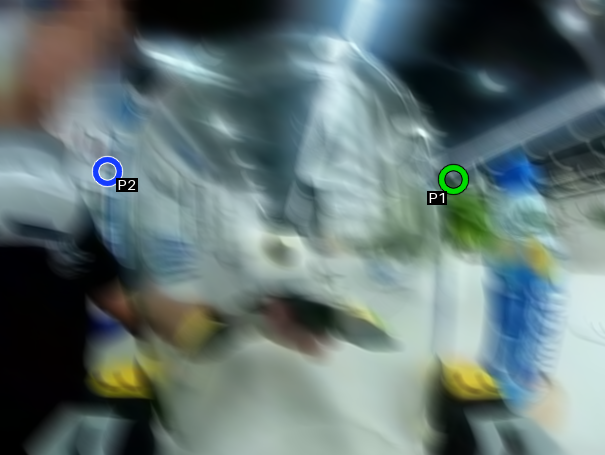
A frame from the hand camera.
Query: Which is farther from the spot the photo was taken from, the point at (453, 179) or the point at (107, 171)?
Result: point at (453, 179)
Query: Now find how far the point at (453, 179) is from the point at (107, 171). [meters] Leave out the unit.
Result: 5.76
